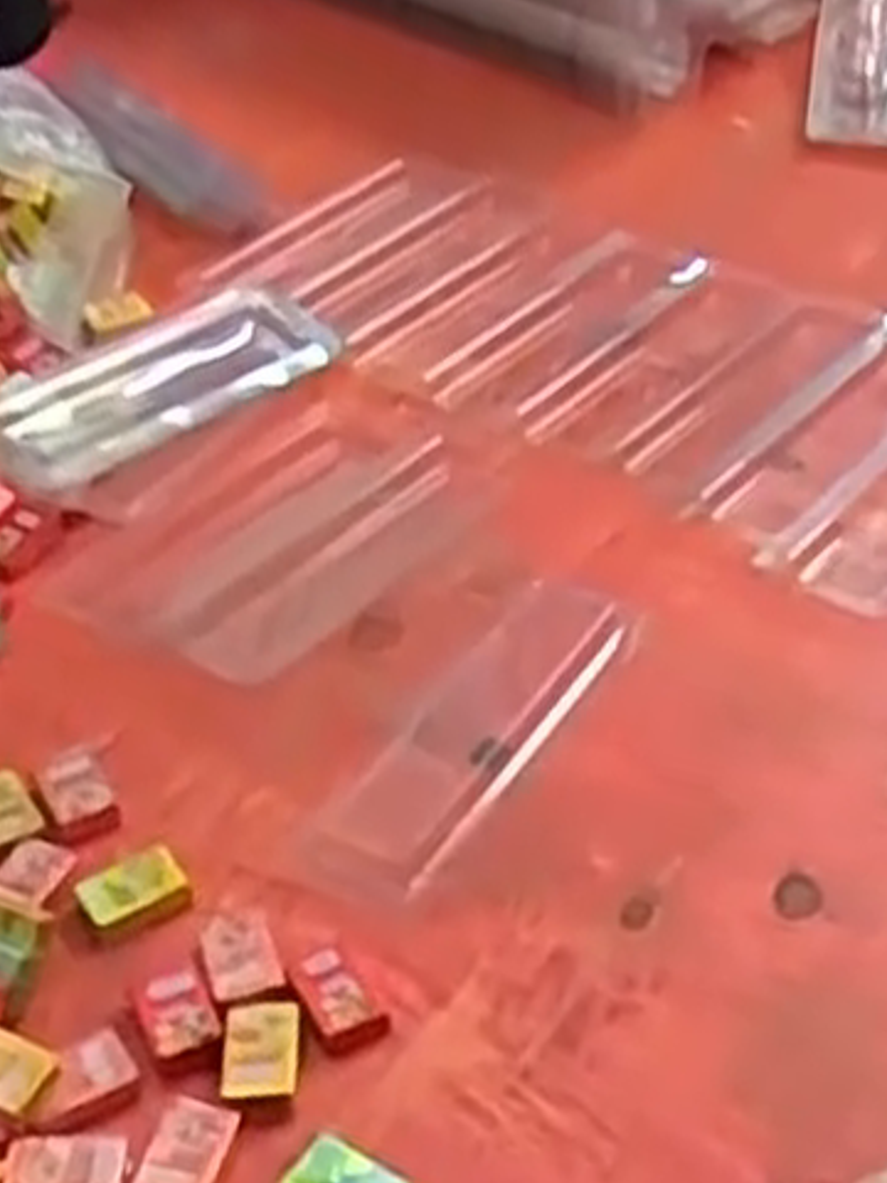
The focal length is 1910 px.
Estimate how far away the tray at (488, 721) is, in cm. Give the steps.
Opposite edges: (598, 594), (343, 883)
Real size ≈ 10.7 cm
Size in pixels = √((598 - 343)² + (883 - 594)²) = 385 px
Depth = focal length × real size / size in pixels = 1910 × 10.7 / 385 = 53.1 cm
